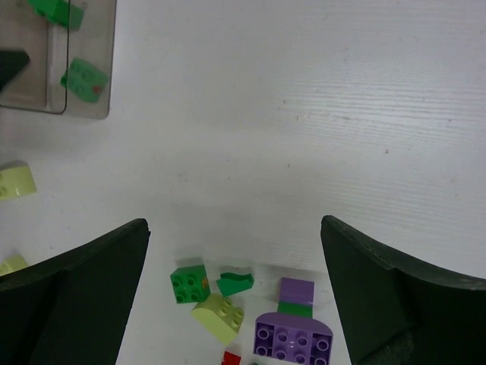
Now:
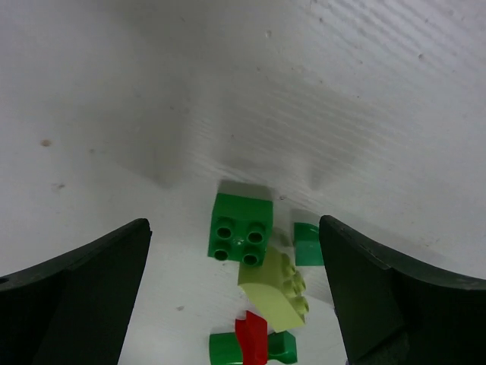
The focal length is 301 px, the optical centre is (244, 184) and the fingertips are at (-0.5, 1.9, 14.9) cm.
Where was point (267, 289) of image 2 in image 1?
[208, 312]
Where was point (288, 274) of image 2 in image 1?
[224, 305]
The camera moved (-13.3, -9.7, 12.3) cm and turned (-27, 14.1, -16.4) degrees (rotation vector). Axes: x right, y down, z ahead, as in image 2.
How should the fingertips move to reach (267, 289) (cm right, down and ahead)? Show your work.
Match in image 1: (208, 312)
Lens distortion: small
Corrected for the turn = (208, 312) rotated by (27, -14.1, 16.4) degrees = (119, 142)
Shift in x = 119 − 267 = -148 px
Pixels from centre = 119 − 244 = -125 px
Depth = (focal length × move right − pixels from centre × move ahead) / shift = (301 × (-13.3) − (-125) × 12.3) / (-148) = (-4003.3 − (-1537.5)) / (-148) = -2465.8 / (-148) = 16.7 cm
Right of the camera = (x − centre x) × depth / focal length = (267 − 244) × 16.7 / 301 = 1.3 cm
Down from the camera = (y − centre y) × depth / focal length = (289 − 184) × 16.7 / 301 = 5.8 cm
Offset = (right, down, depth) − fingertips = (1.3, 5.8, 16.7) − (-0.5, 1.9, 14.9) = (1.8, 3.9, 1.8) cm
Between the fingers? no
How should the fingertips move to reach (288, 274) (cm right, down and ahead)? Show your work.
Match in image 1: (224, 305)
Lens distortion: small
Corrected for the turn = (224, 305) rotated by (27, -14.1, 16.4) degrees = (137, 140)
Shift in x = 137 − 288 = -151 px
Pixels from centre = 137 − 244 = -107 px
Depth = (focal length × move right − pixels from centre × move ahead) / shift = (301 × (-13.3) − (-107) × 12.3) / (-151) = (-4003.3 − (-1316.1)) / (-151) = -2687.2 / (-151) = 17.8 cm
Right of the camera = (x − centre x) × depth / focal length = (288 − 244) × 17.8 / 301 = 2.6 cm
Down from the camera = (y − centre y) × depth / focal length = (274 − 184) × 17.8 / 301 = 5.3 cm
Offset = (right, down, depth) − fingertips = (2.6, 5.3, 17.8) − (-0.5, 1.9, 14.9) = (3.1, 3.4, 2.9) cm
Between the fingers? no
